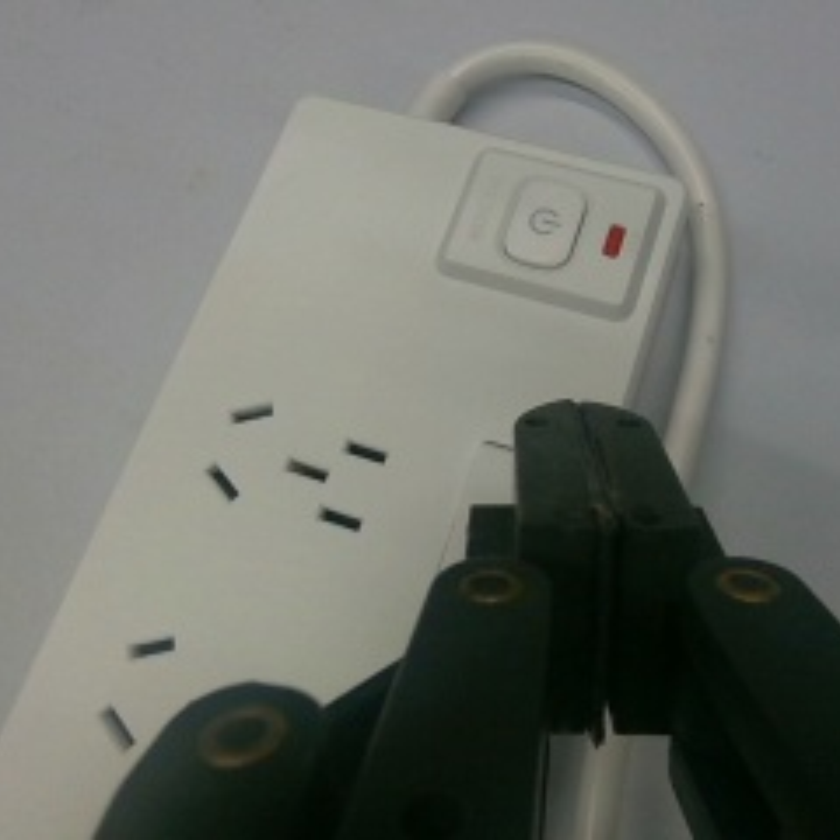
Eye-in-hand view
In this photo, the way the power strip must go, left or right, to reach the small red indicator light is right.
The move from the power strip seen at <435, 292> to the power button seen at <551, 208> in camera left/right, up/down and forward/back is 2.2 centimeters right, 1.6 centimeters up and 0.0 centimeters forward.
